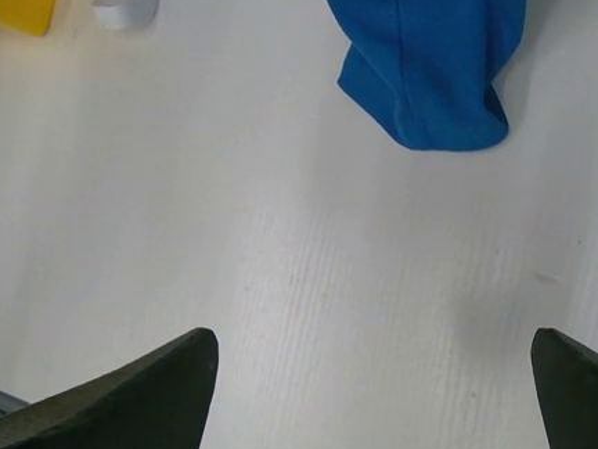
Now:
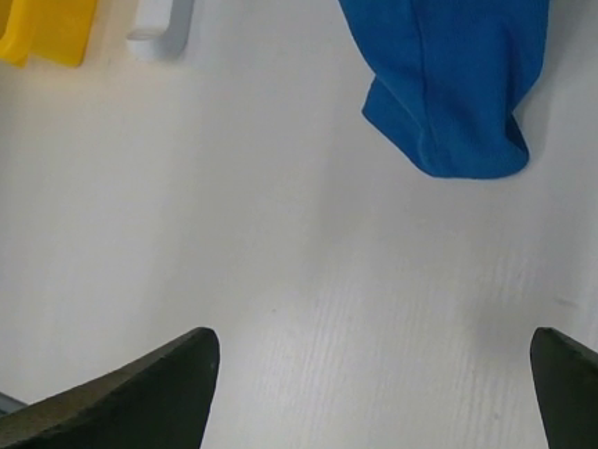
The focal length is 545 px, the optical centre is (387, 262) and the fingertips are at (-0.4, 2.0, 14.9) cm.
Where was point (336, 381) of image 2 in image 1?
[311, 360]
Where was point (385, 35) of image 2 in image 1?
out of view
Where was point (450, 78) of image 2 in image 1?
[427, 45]
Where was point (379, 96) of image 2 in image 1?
[355, 64]
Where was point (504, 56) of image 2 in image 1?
[483, 22]
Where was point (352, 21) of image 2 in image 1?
out of view
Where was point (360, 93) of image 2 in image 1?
[336, 62]
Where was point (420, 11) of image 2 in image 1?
out of view
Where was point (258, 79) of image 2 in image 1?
[230, 47]
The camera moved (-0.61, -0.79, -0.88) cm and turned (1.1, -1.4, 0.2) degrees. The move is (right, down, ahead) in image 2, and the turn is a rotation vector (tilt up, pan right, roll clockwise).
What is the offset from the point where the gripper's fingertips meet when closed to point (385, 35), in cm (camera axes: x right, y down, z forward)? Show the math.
Match in image 1: out of view, so can't triangulate
Depth by eye: about 27.3 cm
Right of the camera = (x - centre x) * depth / focal length = (385 - 387) * 27.3 / 545 = -0.1 cm
Down from the camera = (y - centre y) * depth / focal length = (35 - 262) * 27.3 / 545 = -11.4 cm
From the fingertips = (right, down, depth) - fingertips = (-0.1, -11.4, 27.3) - (-0.4, 2.0, 14.9) = (0.3, -13.4, 12.4) cm
Between the fingers? no
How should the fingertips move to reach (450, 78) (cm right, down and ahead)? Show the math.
Match in image 1: (427, 45)
Lens distortion: small
Corrected for the turn = (427, 45) rotated by (-1.1, 1.4, -0.2) degrees = (439, 56)
Disparity in y = 56 - 78 = -22 px
Pixels from centre = 56 - 262 = -206 px
Depth = (focal length * move down - pixels from centre * move ahead) / disparity = (545 * (-0.79) - (-206) * (-0.88)) / (-22) = (-430.55 - 181.28) / (-22) = -611.83 / (-22) = 27.8 cm
Right of the camera = (x - centre x) * depth / focal length = (450 - 387) * 27.8 / 545 = 3.2 cm
Down from the camera = (y - centre y) * depth / focal length = (78 - 262) * 27.8 / 545 = -9.4 cm
From the fingertips = (right, down, depth) - fingertips = (3.2, -9.4, 27.8) - (-0.4, 2.0, 14.9) = (3.6, -11.4, 12.9) cm
Between the fingers? no
